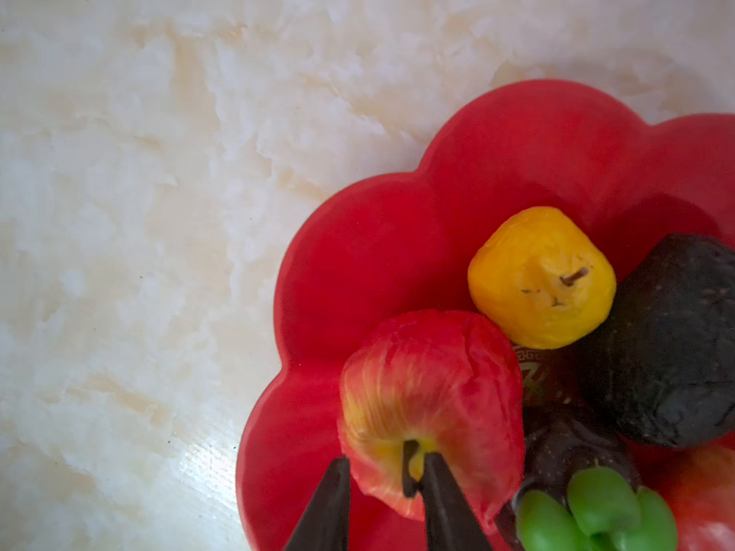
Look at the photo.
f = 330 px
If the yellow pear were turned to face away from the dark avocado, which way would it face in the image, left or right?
left
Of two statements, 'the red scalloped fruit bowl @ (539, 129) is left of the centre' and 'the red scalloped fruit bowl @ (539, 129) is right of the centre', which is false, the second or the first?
the first
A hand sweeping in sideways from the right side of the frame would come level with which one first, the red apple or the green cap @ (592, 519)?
the green cap
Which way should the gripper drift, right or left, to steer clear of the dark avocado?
left
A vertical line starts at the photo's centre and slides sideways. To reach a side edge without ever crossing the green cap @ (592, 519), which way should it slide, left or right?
left
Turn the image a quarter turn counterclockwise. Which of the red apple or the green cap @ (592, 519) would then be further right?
the green cap
